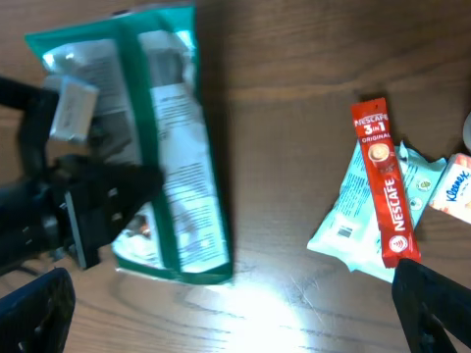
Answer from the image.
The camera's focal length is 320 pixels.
How long is a straight line from the fingertips to the red sachet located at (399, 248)?
Answer:
It measures 24.0 centimeters.
How long is a straight line from the fingertips to the packet located at (129, 53)?
Answer:
It measures 25.5 centimeters.
How long is a straight line from the fingertips to the barcode located at (344, 230)?
Answer:
It measures 24.2 centimeters.
